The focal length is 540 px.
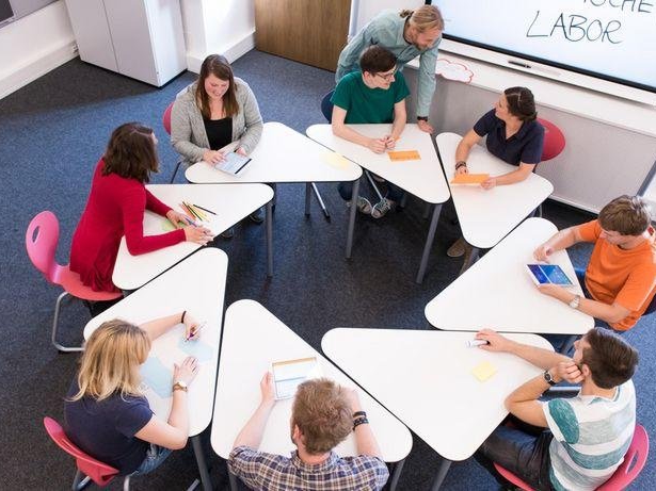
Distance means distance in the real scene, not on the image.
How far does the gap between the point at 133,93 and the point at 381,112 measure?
2.60 meters

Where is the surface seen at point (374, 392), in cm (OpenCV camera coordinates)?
(18, 57, 209)

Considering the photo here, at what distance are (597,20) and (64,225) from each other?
12.4 ft

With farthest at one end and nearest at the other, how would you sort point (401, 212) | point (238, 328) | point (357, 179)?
point (401, 212), point (357, 179), point (238, 328)

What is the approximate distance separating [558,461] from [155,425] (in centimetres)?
148

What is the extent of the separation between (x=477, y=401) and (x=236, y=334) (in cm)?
99

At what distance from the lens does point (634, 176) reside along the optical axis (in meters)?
3.69

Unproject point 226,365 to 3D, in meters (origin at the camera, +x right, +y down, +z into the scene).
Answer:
(-0.39, 0.47, 2.13)

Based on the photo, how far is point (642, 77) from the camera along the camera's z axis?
357cm

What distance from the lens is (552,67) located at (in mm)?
3797

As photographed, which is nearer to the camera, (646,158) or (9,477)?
(9,477)

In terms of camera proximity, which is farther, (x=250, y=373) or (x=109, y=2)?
(x=109, y=2)

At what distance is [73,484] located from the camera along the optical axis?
2.49 metres

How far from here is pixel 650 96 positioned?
355 centimetres

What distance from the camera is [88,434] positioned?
1.87m

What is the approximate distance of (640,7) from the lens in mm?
3349

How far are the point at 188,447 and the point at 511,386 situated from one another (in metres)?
1.54

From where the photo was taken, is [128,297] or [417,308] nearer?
[128,297]

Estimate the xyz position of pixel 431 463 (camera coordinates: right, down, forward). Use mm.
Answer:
(505, 1067, 2647)

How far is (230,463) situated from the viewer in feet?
5.93

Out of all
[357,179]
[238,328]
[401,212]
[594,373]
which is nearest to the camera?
[594,373]

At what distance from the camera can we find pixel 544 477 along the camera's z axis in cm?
210

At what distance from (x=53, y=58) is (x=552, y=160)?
176 inches
